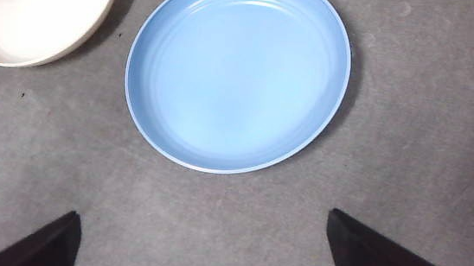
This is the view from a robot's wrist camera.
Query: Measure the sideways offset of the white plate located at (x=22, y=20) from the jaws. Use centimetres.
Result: left by 20.4cm
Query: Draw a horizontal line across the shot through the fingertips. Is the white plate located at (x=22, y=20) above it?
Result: yes
